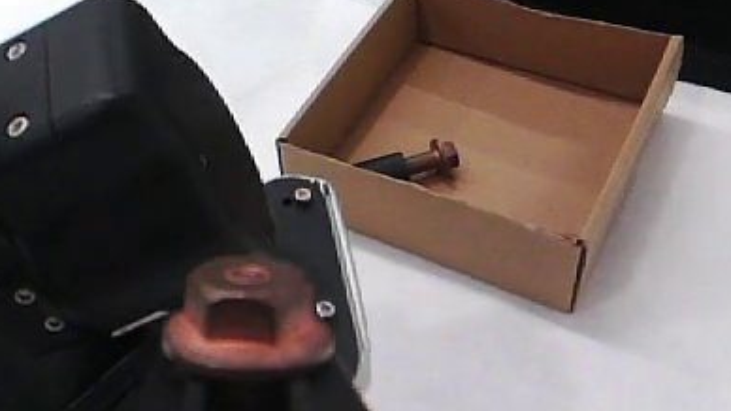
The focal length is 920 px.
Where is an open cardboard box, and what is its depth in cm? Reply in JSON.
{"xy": [456, 229], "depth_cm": 42.5}
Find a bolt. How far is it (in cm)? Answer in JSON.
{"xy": [245, 319], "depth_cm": 10.4}
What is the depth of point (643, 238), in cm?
44.9
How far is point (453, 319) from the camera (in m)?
0.430
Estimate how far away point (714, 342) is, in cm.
40.8
